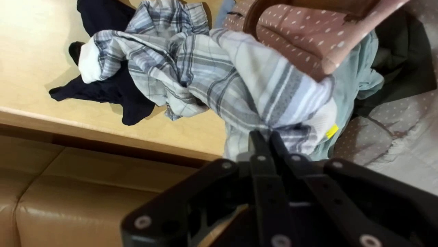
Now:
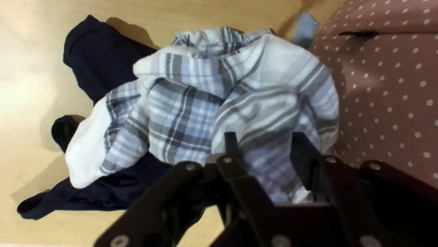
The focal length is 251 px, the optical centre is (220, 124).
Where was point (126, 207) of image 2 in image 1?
[109, 100]
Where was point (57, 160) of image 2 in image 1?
[71, 68]
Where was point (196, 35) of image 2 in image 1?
[154, 2]
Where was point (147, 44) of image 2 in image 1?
[125, 3]
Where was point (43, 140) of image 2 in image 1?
[63, 54]
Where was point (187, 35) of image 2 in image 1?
[148, 2]
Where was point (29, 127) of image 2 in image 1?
[55, 46]
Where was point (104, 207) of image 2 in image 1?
[96, 99]
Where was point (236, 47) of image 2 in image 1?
[180, 12]
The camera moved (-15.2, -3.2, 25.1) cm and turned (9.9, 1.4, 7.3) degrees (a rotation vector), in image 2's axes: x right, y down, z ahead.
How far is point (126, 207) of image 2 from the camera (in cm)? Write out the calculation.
Same point in image 1: (109, 100)
Lens distortion: small
Without the rotation = (109, 100) rotated by (-9.9, -1.4, -7.3) degrees = (102, 158)
Parallax in y = 158 − 207 = -49 px
Pixels from centre = 158 − 124 = 34 px
Depth = (focal length × move down − pixels from centre × move ahead) / parallax = (251 × (-3.2) − 34 × 25.1) / (-49) = (-803.2 − 853.4) / (-49) = -1656.6 / (-49) = 33.8 cm
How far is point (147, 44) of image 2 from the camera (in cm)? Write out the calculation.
Same point in image 1: (125, 3)
Lens distortion: small
Without the rotation = (125, 3) rotated by (-9.9, -1.4, -7.3) degrees = (113, 64)
Parallax in x = 113 − 147 = -34 px
Pixels from centre = 113 − 220 = -107 px
Depth = (focal length × move right − pixels from centre × move ahead) / parallax = (251 × (-15.2) − (-107) × 25.1) / (-34) = (-3815.2 − (-2685.7)) / (-34) = -1129.5 / (-34) = 33.2 cm
